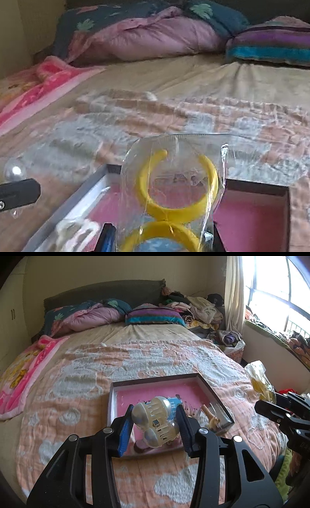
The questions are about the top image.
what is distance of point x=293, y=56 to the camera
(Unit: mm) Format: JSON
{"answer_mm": 1036}
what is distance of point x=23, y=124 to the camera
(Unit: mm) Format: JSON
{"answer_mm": 800}
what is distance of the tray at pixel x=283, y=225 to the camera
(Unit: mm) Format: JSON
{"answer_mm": 317}
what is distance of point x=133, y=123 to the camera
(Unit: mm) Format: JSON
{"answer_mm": 673}
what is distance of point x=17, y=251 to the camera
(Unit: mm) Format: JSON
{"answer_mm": 341}
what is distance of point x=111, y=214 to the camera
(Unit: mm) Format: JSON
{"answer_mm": 399}
